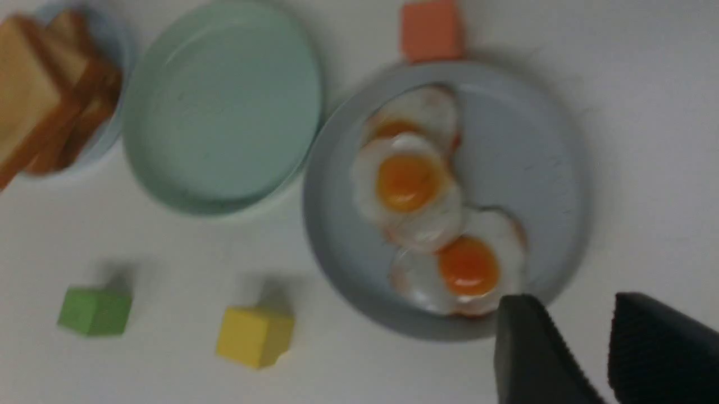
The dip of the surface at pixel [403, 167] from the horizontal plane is 9°.
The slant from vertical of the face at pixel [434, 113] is 89°.
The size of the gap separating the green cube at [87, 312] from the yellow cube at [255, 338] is 112 mm.
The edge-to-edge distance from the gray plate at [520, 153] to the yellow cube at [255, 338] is 38 mm.
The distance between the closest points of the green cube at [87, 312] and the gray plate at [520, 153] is 165 mm.
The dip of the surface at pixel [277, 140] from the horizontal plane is 1°.
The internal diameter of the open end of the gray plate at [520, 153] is 172 mm.
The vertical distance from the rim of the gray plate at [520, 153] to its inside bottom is 14 mm.
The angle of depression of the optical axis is 65°.
